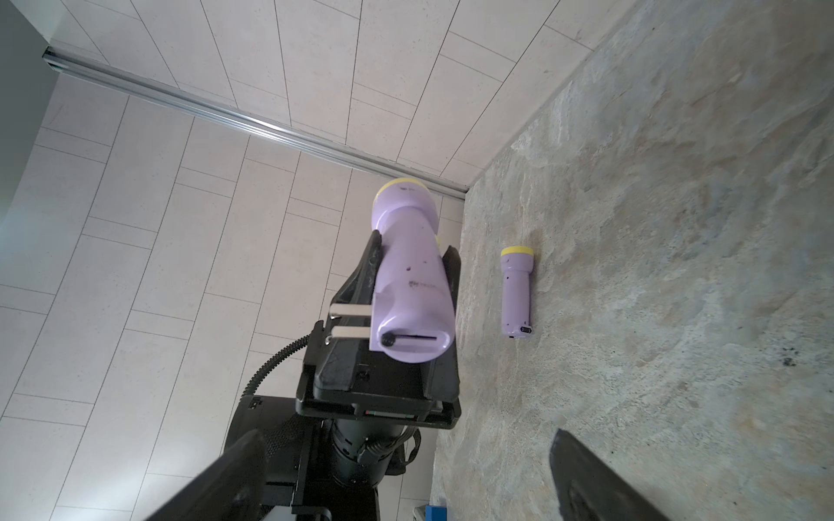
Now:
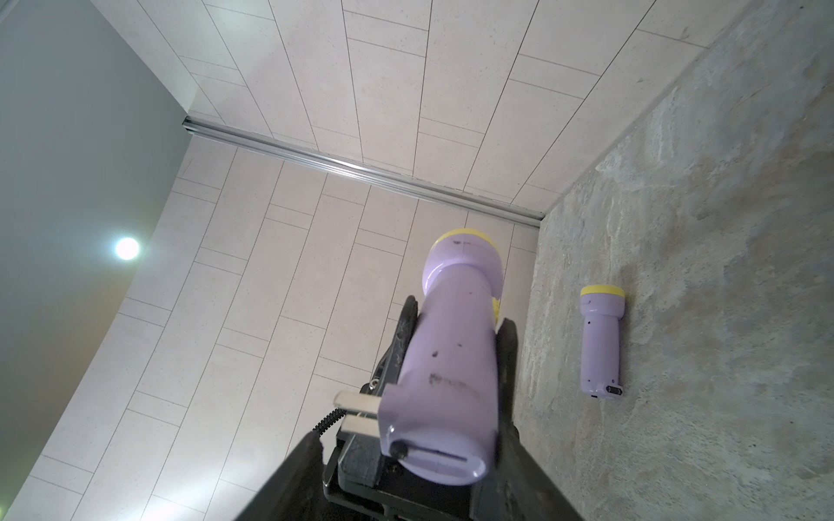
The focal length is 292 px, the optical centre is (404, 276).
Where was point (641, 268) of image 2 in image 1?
[545, 232]
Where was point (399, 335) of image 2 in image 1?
moved
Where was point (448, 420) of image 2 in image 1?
moved
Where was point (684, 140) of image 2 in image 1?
[577, 127]
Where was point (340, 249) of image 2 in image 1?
[271, 219]
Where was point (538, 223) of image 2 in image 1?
[463, 195]
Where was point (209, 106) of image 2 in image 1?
[82, 38]
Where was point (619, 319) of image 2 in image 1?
[529, 274]
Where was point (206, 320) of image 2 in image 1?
[108, 303]
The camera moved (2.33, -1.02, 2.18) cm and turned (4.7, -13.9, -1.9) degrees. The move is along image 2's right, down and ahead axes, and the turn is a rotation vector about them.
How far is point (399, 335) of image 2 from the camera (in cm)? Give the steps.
Match in image 1: it moved, so can't triangulate
Estimated depth ≈ 13.5 cm
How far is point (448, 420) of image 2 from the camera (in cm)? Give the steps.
Match in image 1: it moved, so can't triangulate
Estimated depth ≈ 9.3 cm
